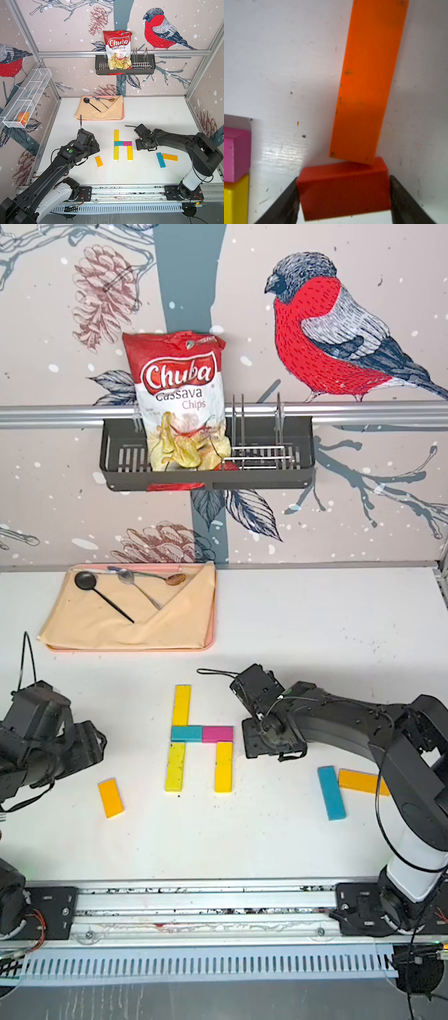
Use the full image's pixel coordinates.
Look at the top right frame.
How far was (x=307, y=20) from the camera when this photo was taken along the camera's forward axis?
0.078 m

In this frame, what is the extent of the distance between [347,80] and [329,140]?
1.70 inches

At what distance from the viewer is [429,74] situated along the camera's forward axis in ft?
0.265

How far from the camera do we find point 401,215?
7.2 centimetres

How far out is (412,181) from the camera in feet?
0.312

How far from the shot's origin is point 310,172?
0.086 m

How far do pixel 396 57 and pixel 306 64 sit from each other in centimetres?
5.5

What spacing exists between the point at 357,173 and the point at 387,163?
31 millimetres

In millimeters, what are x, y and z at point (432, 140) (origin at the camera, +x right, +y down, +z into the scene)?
(71, 20, 89)

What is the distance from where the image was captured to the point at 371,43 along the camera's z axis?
67 millimetres

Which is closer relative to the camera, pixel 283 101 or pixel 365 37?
pixel 365 37

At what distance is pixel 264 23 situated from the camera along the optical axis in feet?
0.258

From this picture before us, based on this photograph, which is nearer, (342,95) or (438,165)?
(342,95)

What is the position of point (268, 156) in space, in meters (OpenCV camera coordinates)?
(-0.049, 0.031, 0.095)

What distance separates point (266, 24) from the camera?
0.079 m

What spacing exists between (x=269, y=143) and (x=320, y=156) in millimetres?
37
